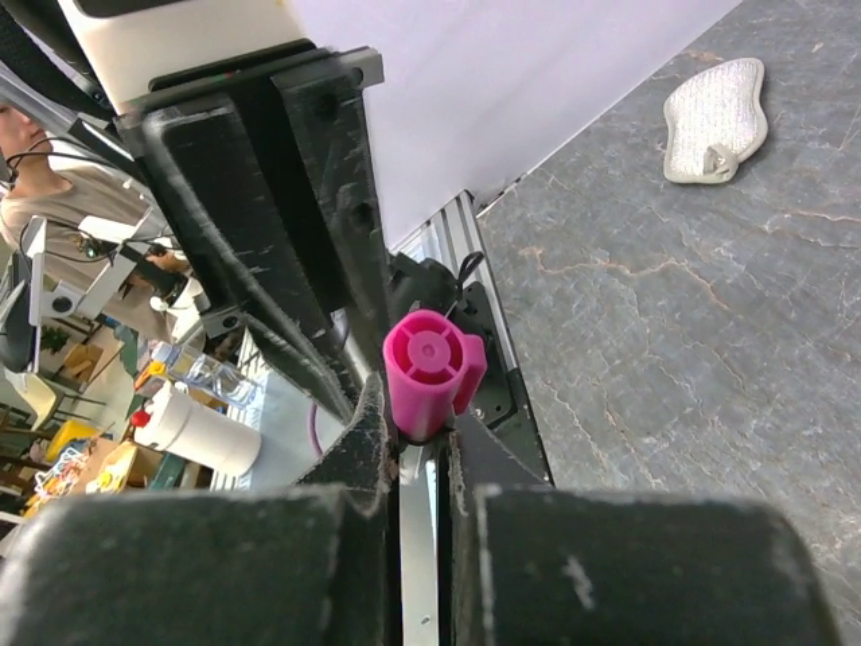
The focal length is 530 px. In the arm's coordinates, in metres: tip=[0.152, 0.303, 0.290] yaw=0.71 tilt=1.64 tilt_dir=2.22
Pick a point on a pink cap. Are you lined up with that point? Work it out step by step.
Pink cap: pixel (435, 362)
Going straight down, the gripper lands at: (737, 607)
Offset right in the image: about 0.030 m, after correcting for the viewing angle (in raw pixels, the point is left of the landing spot)
Offset up in the image: about -0.025 m, after correcting for the viewing angle (in raw pixels, the point is above the landing spot)
Image right, in the arm's axes = (cos(yaw), sin(yaw)) = (cos(0.71), sin(0.71)) = (0.758, 0.652)
Image up, in the arm's axes = (-sin(yaw), cos(yaw)) = (-0.652, 0.758)
Move = offset right * image right + offset up * image up = 0.030 * (0.758, 0.652) + (-0.025) * (-0.652, 0.758) = (0.039, 0.001) m
Target = tip + move = (0.152, 0.303) + (0.039, 0.001) = (0.191, 0.304) m
Distance to move = sqrt(0.039^2 + 0.001^2) = 0.039 m
Lined up (within 0.02 m)? 0.039 >= 0.02, so no
